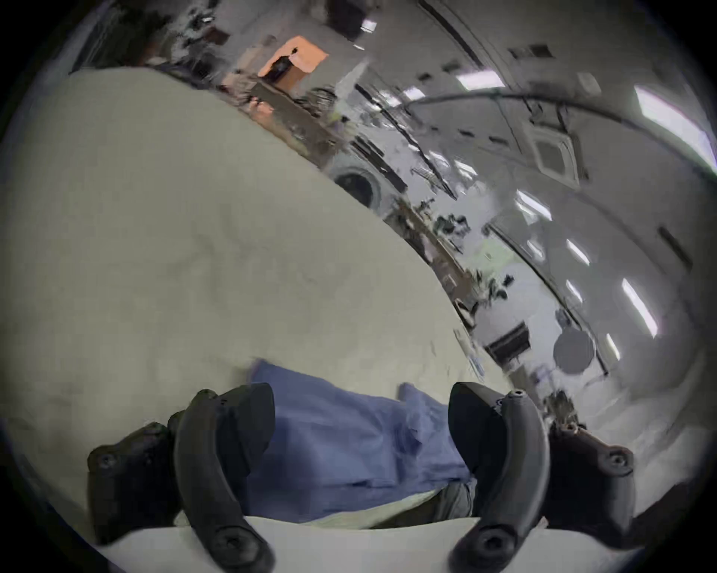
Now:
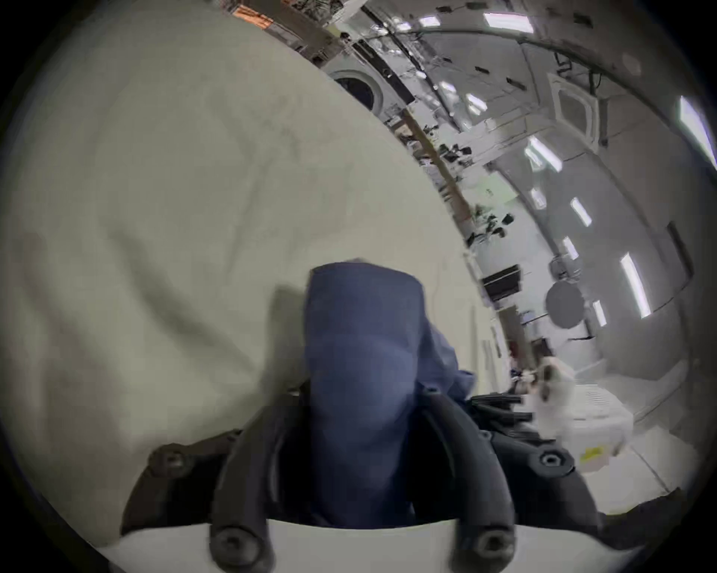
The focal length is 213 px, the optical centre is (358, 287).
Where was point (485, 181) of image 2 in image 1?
[483, 246]
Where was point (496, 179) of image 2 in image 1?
[493, 242]
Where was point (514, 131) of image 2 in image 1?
[504, 188]
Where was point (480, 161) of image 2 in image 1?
[476, 226]
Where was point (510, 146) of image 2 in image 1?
[502, 204]
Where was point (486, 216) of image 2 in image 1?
[487, 282]
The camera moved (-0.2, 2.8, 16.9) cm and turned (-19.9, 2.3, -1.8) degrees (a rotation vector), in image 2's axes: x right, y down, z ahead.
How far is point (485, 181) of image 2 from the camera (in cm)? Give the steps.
Same point in image 1: (483, 246)
Lens distortion: too large to triangulate
Estimated depth ≈ 451.1 cm
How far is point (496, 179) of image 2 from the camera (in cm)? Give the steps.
Same point in image 1: (493, 242)
Lens distortion: too large to triangulate
Estimated depth ≈ 430.2 cm
